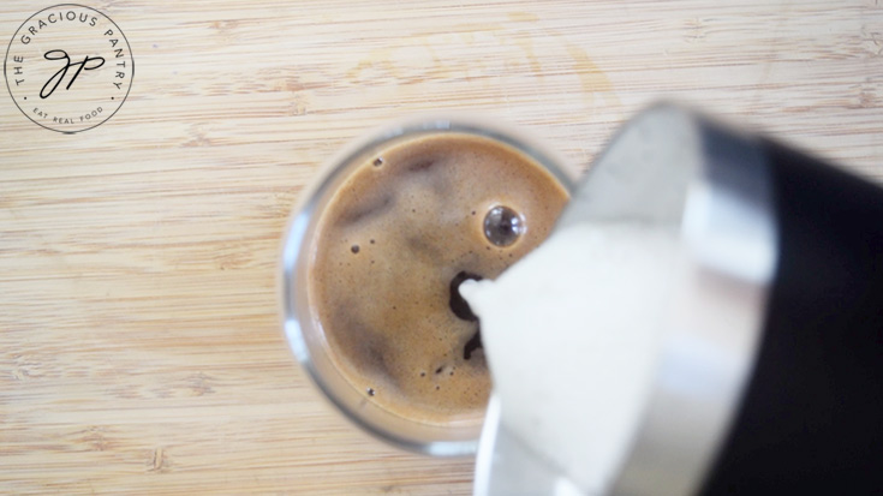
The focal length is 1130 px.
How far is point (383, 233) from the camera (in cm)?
28.8
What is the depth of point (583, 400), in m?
0.197
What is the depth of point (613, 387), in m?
0.190
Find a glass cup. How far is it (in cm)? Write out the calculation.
Position in the image: (302, 311)
Endpoints: (352, 419), (407, 121)
Size in pixels = √((407 − 352)² + (419 − 121)²) = 303 px
Physical size ≈ 7.6 cm
Depth = focal length × physical size ÷ size in pixels = 1130 × 7.6 ÷ 303 = 28.3 cm
